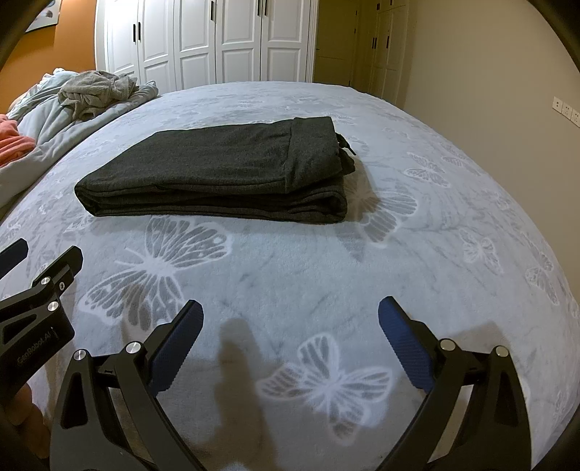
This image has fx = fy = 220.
Say the depth of the point at (347, 232). Tell me briefly.
18.9 centimetres from the camera.
Which one's further back, the point at (427, 292) or the point at (136, 332)? Tell me briefly.
The point at (427, 292), by depth.
I'd like the distance from the camera to the point at (431, 307). Answer in a sentence.
I'd say 13.3 centimetres.
How far into the scene is the point at (311, 65), counting from the camera? Answer in a sentence.
Its depth is about 155.0 centimetres.
Quick one: depth of the point at (248, 374)? Answer in a sentence.
The point at (248, 374) sits about 10.5 centimetres away.
Where along the depth axis is the point at (189, 75), counting from the camera? Tell me briefly.
151.6 centimetres from the camera.
